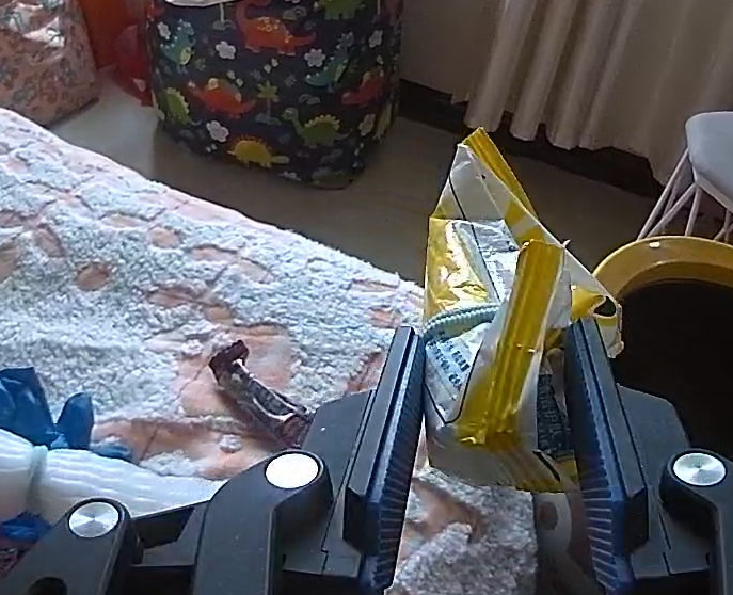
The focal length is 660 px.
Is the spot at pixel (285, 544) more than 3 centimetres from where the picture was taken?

Yes.

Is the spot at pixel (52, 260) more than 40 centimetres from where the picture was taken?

No.

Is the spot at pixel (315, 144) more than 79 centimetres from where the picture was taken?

Yes.

